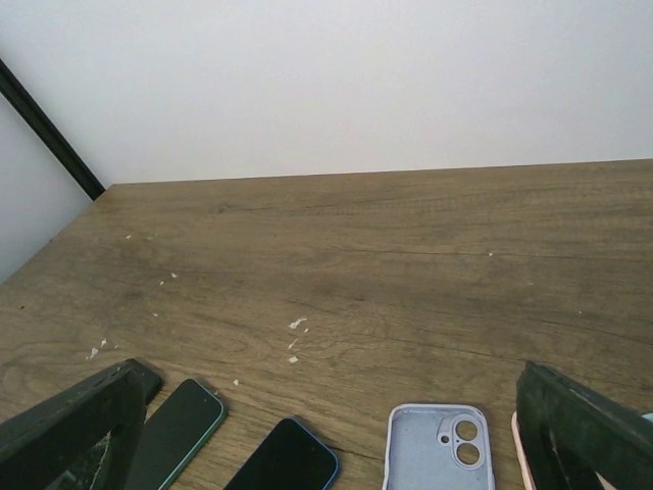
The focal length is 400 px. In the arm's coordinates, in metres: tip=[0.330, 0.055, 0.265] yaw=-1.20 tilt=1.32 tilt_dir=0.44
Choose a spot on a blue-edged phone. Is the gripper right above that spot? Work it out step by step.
Blue-edged phone: pixel (291, 459)
Spot straight below the gripper: below the picture
Gap right in the picture ≈ -0.101 m
Gap up in the picture ≈ 0.085 m
Picture right, in the arm's axes = (cos(yaw), sin(yaw)) = (cos(-1.20), sin(-1.20)) = (0.362, -0.932)
Picture up, in the arm's axes = (-sin(yaw), cos(yaw)) = (0.932, 0.362)
Move = gap right · picture right + gap up · picture up = -0.101 · (0.362, -0.932) + 0.085 · (0.932, 0.362) = (0.043, 0.125) m
New position = tip + move = (0.330, 0.055) + (0.043, 0.125) = (0.373, 0.180) m
Distance to move = √(0.043² + 0.125²) = 0.132 m
Lined up (within 0.02 m)? 0.132 ≥ 0.02, so no
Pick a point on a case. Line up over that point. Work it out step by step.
Case: pixel (430, 441)
Spot straight below the gripper: below the picture
Gap right in the picture ≈ 0.013 m
Gap up in the picture ≈ 0.089 m
Picture right, in the arm's axes = (cos(yaw), sin(yaw)) = (cos(-1.20), sin(-1.20)) = (0.362, -0.932)
Picture up, in the arm's axes = (-sin(yaw), cos(yaw)) = (0.932, 0.362)
Move = gap right · picture right + gap up · picture up = 0.013 · (0.362, -0.932) + 0.089 · (0.932, 0.362) = (0.088, 0.020) m
New position = tip + move = (0.330, 0.055) + (0.088, 0.020) = (0.418, 0.075) m
Distance to move = √(0.088² + 0.020²) = 0.090 m
Lined up before the move (within 0.02 m)? 0.090 ≥ 0.02, so no
